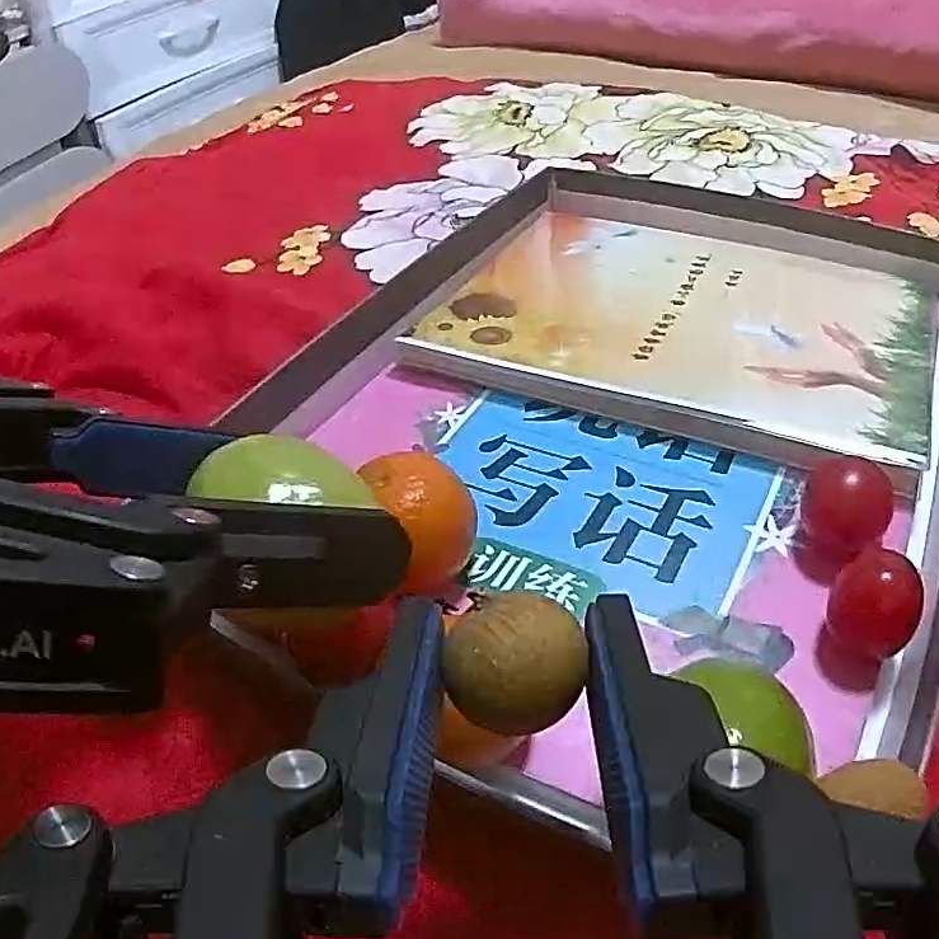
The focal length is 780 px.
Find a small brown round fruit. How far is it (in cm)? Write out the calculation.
Pixel: (516, 655)
Edge pixels: (515, 592), (515, 735)
Span in pixels = 735 − 592 = 143 px
Physical span ≈ 2.1 cm
Depth = focal length × physical span / span in pixels = 780 × 2.1 / 143 = 11.5 cm
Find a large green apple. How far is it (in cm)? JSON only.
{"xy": [256, 466], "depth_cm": 15.6}
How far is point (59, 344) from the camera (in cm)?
36.6
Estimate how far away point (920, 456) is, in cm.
23.0
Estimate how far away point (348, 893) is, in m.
0.064
